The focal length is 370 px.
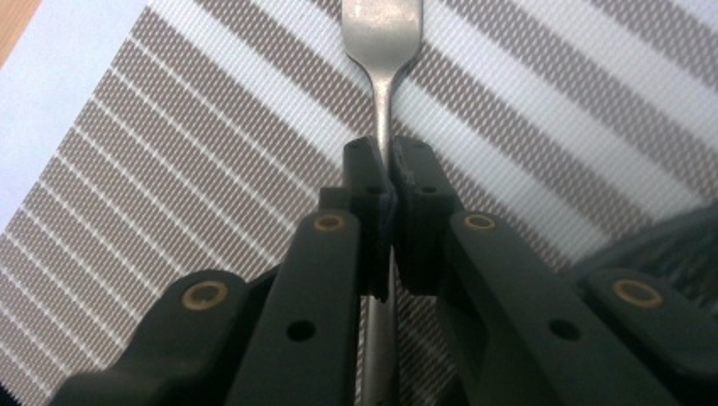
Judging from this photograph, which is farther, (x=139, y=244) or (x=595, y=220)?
(x=139, y=244)

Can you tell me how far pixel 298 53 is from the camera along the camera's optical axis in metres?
0.12

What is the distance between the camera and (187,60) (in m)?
0.12

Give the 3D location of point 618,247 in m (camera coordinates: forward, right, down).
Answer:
(0.077, 0.055, 0.009)

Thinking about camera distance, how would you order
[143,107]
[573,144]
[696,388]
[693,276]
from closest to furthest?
1. [696,388]
2. [693,276]
3. [573,144]
4. [143,107]

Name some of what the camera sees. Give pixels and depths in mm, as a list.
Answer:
- metal fork (378, 51): 98 mm

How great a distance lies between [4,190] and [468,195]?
0.548 feet

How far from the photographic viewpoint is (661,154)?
9.8 centimetres

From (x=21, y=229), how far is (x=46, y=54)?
65 mm

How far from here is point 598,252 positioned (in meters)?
0.08

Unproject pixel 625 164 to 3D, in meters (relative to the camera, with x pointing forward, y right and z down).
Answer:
(0.100, 0.073, -0.011)

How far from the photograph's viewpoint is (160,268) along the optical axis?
0.13 meters

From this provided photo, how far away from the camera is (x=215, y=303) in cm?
6.1

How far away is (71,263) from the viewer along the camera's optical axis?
0.436ft

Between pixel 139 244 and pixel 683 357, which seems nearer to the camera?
pixel 683 357

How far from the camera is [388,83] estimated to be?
0.10m

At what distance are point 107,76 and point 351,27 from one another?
9.0 cm

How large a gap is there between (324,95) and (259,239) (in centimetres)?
5.0
